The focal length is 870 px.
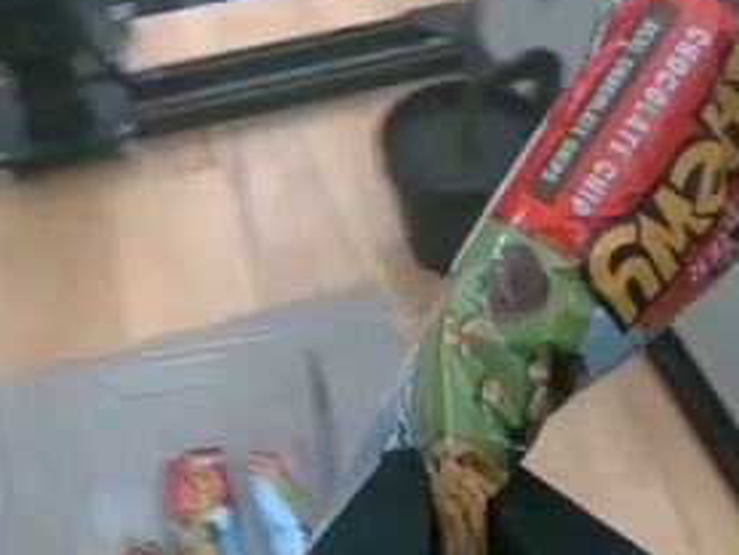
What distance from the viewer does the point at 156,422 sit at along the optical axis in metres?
0.567

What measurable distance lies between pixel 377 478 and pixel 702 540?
46.7cm

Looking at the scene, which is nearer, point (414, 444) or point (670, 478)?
point (414, 444)

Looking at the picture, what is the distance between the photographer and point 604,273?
0.304ft

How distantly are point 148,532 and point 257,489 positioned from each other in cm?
7.5

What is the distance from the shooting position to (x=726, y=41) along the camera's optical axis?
93 millimetres

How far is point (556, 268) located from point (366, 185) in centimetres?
62.5

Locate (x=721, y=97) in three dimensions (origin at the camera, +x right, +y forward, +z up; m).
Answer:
(0.038, 0.093, 0.019)

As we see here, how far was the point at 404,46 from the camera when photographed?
811mm

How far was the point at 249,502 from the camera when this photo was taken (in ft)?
1.695

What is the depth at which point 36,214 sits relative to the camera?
71.0cm

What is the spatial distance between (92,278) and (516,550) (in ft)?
2.040

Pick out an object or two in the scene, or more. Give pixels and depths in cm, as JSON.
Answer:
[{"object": "red bar", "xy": [676, 172], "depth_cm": 9.4}]

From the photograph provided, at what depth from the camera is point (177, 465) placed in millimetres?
529

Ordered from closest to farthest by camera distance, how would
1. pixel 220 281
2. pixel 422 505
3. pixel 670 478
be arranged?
pixel 422 505, pixel 670 478, pixel 220 281

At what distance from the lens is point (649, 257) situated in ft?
0.308

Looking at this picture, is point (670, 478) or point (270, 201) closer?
point (670, 478)

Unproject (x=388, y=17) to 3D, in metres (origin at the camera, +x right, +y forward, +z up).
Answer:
(0.018, 0.843, 0.245)
